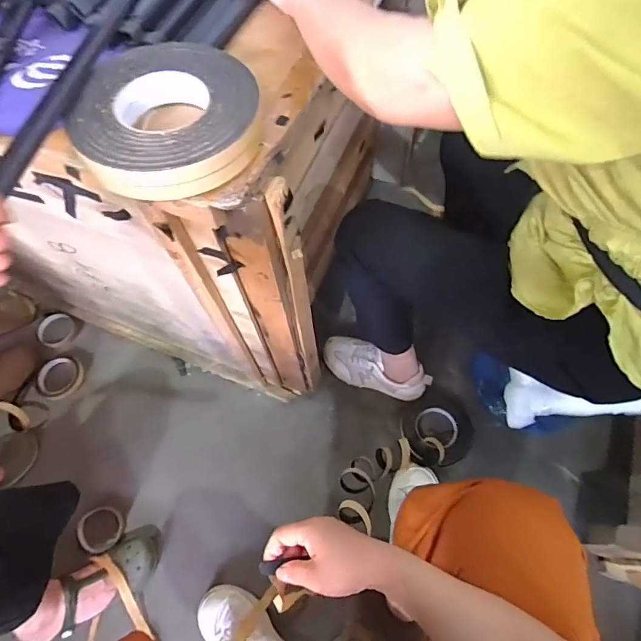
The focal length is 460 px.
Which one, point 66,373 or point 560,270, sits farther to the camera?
point 66,373

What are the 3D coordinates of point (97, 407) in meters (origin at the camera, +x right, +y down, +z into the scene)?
(-0.472, 0.184, 0.964)

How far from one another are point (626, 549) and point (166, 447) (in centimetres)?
82.3

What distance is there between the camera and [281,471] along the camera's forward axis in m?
0.903

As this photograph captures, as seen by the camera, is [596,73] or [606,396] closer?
[596,73]

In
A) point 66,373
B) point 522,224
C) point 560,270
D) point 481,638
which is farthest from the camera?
point 66,373

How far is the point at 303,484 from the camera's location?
89.0 cm

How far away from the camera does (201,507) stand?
887mm

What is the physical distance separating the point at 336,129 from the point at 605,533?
789 mm

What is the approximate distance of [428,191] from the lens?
4.326 feet

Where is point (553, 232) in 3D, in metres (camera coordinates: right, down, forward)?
(0.268, -0.101, 0.523)

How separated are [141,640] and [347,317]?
67.4cm

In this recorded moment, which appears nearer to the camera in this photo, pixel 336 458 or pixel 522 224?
pixel 522 224

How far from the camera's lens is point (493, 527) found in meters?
0.441

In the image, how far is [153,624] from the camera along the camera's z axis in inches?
31.24

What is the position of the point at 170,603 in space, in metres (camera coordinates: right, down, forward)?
(-0.264, 0.496, 0.800)

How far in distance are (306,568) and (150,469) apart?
0.586 metres

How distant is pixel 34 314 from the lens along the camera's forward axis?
106.4cm

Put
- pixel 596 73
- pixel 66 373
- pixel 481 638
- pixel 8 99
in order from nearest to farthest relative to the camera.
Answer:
pixel 596 73
pixel 481 638
pixel 8 99
pixel 66 373

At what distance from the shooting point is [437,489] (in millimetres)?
628

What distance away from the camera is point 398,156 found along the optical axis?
108.8 centimetres

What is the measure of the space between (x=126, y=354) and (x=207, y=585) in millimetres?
500

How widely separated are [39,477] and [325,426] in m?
0.576
